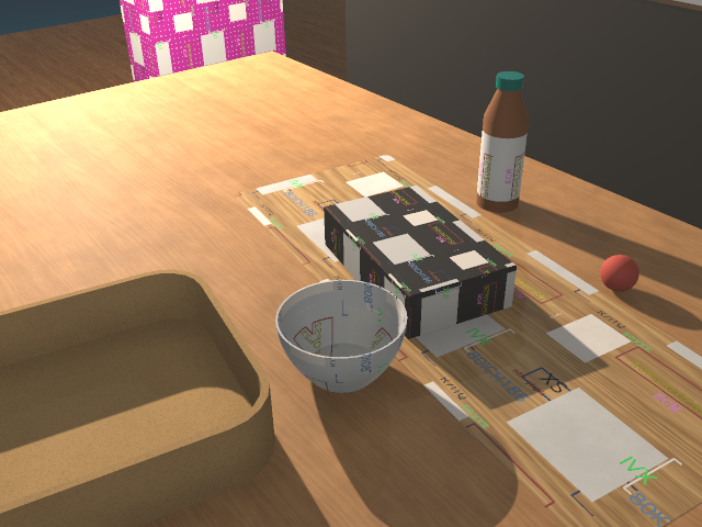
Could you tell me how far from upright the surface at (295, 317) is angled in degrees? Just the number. 18
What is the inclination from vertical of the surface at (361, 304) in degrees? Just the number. 19
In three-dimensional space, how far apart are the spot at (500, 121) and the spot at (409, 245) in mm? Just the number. 203
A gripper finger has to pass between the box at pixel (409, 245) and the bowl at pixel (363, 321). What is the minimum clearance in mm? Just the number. 18
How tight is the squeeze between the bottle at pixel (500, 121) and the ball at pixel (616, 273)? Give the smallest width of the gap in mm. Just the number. 164
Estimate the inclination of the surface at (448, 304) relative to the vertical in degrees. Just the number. 0
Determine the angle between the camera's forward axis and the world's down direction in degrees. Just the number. 58
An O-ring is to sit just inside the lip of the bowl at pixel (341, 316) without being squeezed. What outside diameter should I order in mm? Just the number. 106
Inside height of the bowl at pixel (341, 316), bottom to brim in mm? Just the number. 53
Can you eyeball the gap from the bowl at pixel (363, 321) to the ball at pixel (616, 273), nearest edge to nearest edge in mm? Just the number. 229
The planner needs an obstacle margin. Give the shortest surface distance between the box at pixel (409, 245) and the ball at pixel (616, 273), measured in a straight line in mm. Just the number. 97
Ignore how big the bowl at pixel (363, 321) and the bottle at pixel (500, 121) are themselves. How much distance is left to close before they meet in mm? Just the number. 280
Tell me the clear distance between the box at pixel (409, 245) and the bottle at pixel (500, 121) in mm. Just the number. 88
